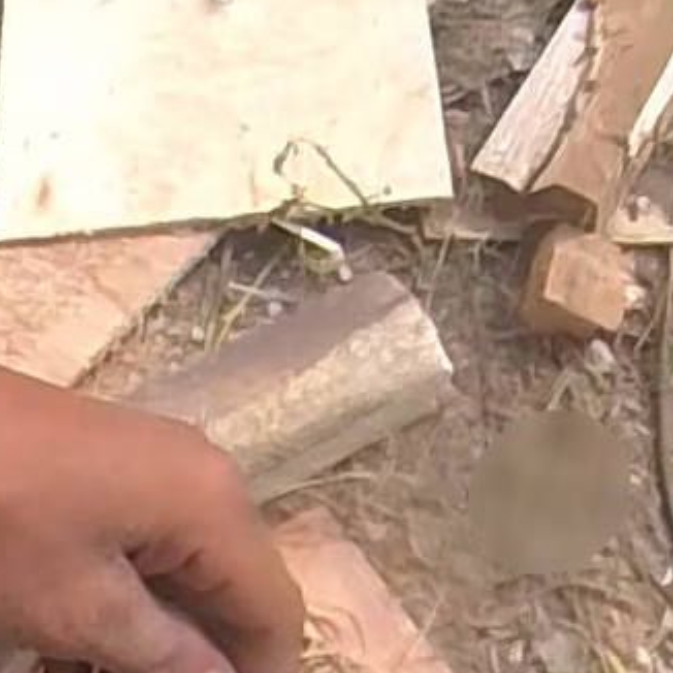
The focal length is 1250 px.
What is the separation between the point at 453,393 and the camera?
1.532ft

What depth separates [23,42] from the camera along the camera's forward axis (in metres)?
0.529

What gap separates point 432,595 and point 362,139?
18.5 cm

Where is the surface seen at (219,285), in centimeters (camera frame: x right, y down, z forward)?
(-4.6, -2.0, 49.8)

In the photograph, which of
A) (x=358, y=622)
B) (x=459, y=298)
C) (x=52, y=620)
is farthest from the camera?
(x=459, y=298)

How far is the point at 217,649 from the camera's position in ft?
1.103

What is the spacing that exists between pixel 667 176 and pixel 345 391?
0.170 metres

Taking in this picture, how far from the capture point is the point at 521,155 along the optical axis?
48.3cm

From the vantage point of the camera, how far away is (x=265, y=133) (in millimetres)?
507

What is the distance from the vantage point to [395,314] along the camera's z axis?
0.444 meters

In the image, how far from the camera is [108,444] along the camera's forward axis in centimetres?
31.3

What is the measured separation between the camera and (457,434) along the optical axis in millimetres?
464

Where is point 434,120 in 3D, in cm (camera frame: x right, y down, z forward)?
(4.0, -8.8, 50.6)

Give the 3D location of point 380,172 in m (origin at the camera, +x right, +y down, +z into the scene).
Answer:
(0.018, -0.066, 0.499)

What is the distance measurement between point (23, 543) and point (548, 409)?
0.761 ft

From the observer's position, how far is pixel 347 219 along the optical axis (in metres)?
0.484

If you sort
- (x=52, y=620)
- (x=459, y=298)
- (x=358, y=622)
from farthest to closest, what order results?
(x=459, y=298), (x=358, y=622), (x=52, y=620)

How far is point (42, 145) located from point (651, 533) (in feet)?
0.927

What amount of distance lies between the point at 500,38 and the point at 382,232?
0.116 metres

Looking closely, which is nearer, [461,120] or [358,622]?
[358,622]

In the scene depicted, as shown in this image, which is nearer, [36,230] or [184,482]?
[184,482]

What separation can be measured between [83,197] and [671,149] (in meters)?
0.238

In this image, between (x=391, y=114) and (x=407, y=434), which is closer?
(x=407, y=434)
